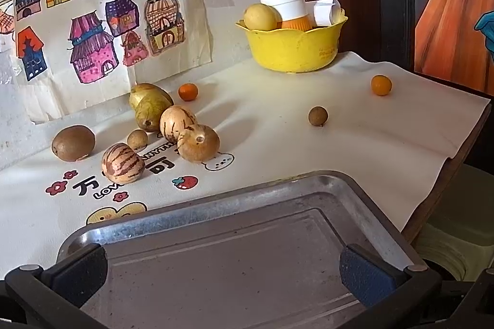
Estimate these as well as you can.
Question: What's the minimum gripper opening that fits around the striped yellow melon-like fruit at (121, 164)? Use a full sentence.
Answer: The width of the striped yellow melon-like fruit at (121, 164) is 0.049 meters.

Question: Depth estimate for the striped yellow melon-like fruit at (121, 164), please. Use a full sentence.
Answer: From the viewpoint of this photo, the striped yellow melon-like fruit at (121, 164) is 0.403 meters away.

Question: Which object, the small brown fruit at (73, 144) or the yellow bowl, has more distance to the camera? Use a full sentence.
Answer: Comparing the small brown fruit at (73, 144) with the yellow bowl, the object at greater depth is the yellow bowl.

